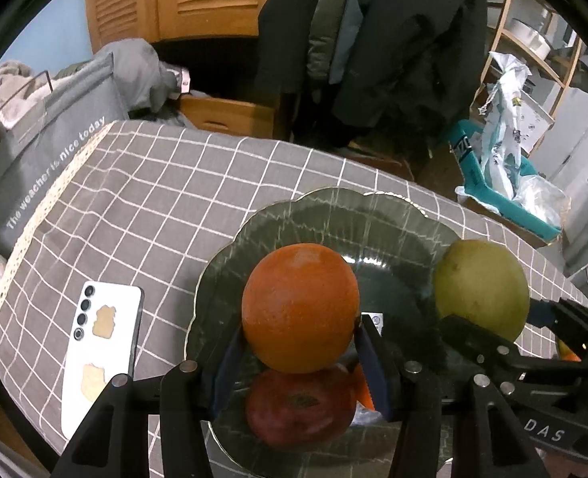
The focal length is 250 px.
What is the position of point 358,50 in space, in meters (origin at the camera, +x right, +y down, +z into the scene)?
(0.108, -0.327, 0.320)

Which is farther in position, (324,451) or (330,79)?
(330,79)

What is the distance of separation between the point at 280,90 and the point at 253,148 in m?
0.269

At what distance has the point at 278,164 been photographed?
262mm

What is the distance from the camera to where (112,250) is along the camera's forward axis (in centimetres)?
20.3

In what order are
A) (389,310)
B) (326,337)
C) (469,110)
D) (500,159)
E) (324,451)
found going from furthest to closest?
(469,110), (500,159), (389,310), (324,451), (326,337)

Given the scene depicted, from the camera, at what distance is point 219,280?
0.165m

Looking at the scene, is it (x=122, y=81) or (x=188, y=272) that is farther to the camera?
(x=122, y=81)

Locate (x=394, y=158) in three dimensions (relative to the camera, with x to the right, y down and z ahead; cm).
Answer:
(30.6, -25.2, 68.2)

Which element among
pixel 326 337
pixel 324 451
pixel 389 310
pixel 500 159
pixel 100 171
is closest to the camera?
pixel 326 337

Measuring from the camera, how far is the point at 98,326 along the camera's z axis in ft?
0.507

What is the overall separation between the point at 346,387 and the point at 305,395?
2.7cm

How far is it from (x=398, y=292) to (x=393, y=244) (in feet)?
0.149

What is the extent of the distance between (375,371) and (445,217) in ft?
0.781

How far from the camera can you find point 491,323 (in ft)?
0.318

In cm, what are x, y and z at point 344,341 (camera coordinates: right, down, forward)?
(2.1, 4.3, 9.5)

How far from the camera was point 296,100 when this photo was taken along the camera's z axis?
2.146ft

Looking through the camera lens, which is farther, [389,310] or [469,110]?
[469,110]

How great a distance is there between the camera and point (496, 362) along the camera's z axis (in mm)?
72

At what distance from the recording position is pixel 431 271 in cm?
20.1

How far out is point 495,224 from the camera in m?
0.248

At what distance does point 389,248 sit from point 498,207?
35.6 centimetres

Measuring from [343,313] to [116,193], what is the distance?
282mm
